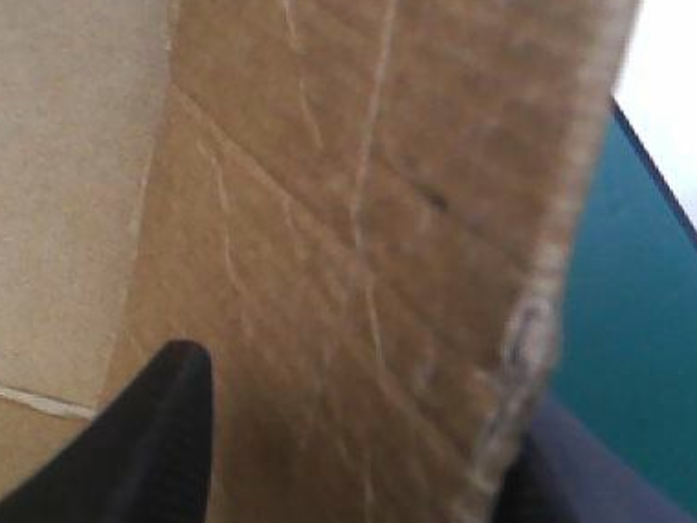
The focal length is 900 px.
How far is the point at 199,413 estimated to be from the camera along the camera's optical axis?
11.1 centimetres

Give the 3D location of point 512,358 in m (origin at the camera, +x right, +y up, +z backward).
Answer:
(0.016, -0.010, -0.093)

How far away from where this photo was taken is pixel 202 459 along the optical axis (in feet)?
0.38

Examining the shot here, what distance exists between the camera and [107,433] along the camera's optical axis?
0.09 meters

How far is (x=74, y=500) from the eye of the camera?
82 mm

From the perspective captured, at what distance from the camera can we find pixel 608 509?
0.08 metres

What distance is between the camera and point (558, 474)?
0.293 feet

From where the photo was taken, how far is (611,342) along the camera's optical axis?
0.25 meters

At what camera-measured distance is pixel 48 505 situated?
8.1 cm

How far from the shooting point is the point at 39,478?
8.6 cm
